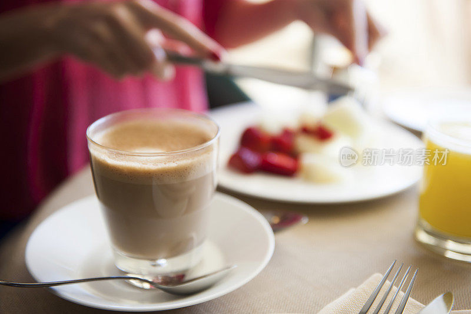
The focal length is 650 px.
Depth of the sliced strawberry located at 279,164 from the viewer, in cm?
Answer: 57.3
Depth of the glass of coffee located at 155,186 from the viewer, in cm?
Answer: 42.3
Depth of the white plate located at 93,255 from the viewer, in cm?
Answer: 45.2
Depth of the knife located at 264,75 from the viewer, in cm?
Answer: 58.4
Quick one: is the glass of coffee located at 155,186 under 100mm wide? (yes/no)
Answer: yes
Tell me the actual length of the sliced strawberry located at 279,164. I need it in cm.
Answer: 3.2
